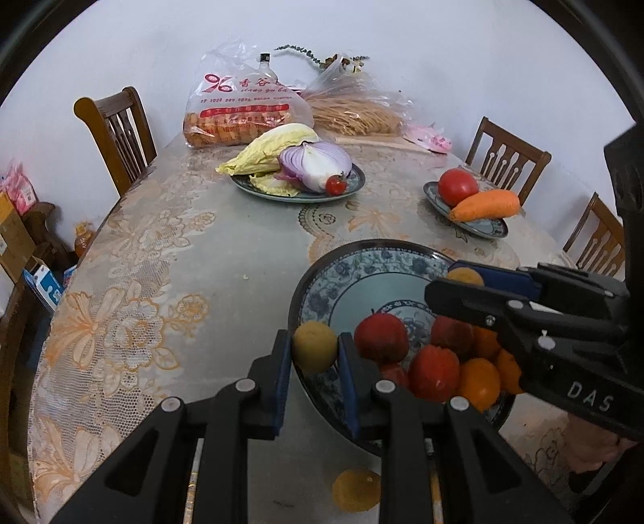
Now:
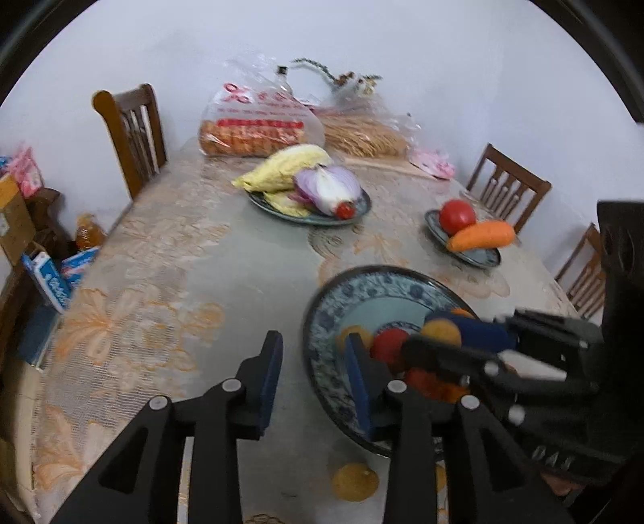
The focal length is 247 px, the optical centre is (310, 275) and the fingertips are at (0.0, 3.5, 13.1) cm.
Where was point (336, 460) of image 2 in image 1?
[333, 466]
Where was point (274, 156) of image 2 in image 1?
[258, 138]
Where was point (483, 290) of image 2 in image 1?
[491, 262]
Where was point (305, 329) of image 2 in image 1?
[296, 315]
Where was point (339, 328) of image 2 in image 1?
[334, 311]
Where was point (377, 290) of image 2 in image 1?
[375, 266]
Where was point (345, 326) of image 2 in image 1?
[340, 308]
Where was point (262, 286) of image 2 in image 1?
[248, 272]
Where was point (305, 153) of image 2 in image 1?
[290, 132]
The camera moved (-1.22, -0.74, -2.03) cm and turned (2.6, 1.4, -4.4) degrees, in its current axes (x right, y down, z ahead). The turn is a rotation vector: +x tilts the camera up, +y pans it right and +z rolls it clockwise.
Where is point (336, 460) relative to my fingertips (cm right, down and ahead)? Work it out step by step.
Match in image 1: (333, 466)
Lens distortion: too large to triangulate
Depth: about 11.8 cm
Right of the camera: about 1.6 cm
Down from the camera: about 11.2 cm
From the fingertips = (right, down, depth) - fingertips = (1.6, 11.2, 11.8) - (0.0, 3.5, 13.1) = (1.6, 7.7, -1.3) cm
Would closing now pinch that exact spot? no
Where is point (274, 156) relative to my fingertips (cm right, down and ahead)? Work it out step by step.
Match in image 1: (258, 138)
Lens distortion: too large to triangulate
Depth: about 29.4 cm
Right of the camera: about -4.7 cm
Down from the camera: about -15.5 cm
From the fingertips = (right, down, depth) - fingertips = (-4.7, -15.5, 29.4) - (0.0, 3.5, 13.1) = (-4.7, -19.0, 16.3) cm
Would closing now pinch that exact spot? no
